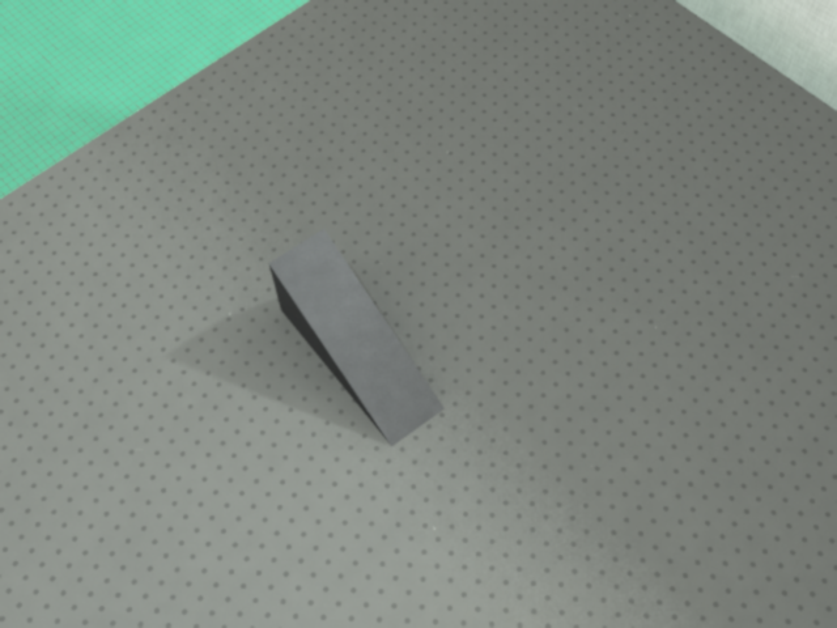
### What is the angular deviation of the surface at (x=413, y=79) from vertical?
90 deg

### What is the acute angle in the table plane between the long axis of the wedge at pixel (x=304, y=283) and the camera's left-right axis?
52 deg

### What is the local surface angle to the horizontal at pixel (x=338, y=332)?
26 deg

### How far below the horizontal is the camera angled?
61 deg

